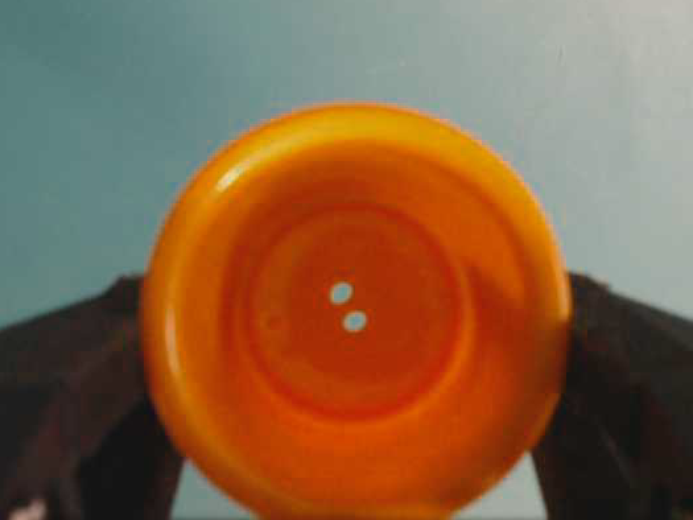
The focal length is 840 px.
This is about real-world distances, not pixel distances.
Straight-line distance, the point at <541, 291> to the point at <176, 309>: 2.1 in.
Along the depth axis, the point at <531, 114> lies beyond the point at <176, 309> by 8.8 in.
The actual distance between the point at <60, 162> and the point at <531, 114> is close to 7.4 in.
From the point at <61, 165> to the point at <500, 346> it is 9.4 in.
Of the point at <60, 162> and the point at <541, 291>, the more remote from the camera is the point at <60, 162>.
